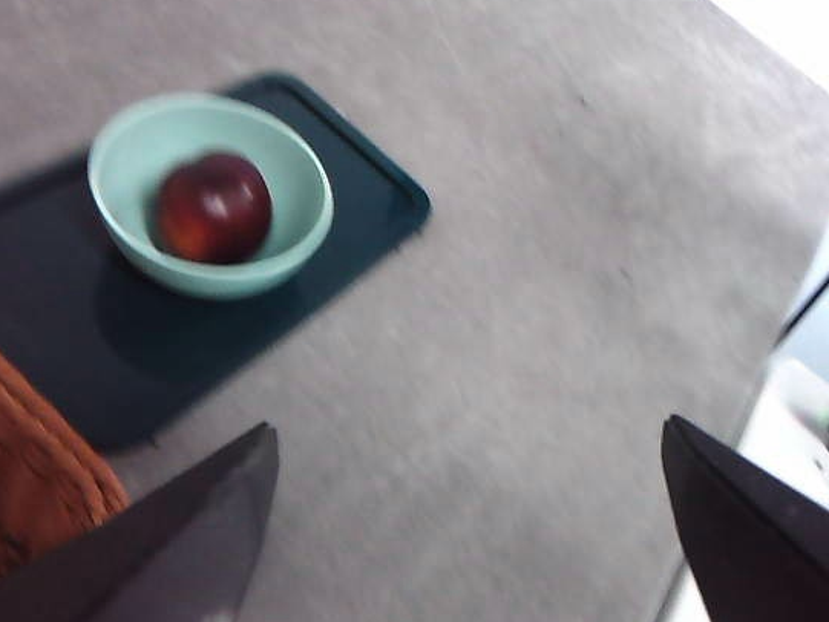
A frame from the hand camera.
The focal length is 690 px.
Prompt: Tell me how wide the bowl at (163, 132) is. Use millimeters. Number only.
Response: 128

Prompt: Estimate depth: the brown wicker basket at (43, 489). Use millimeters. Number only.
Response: 275

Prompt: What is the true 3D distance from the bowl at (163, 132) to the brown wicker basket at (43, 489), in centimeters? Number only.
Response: 21.0

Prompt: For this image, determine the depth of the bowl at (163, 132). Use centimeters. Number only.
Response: 40.3

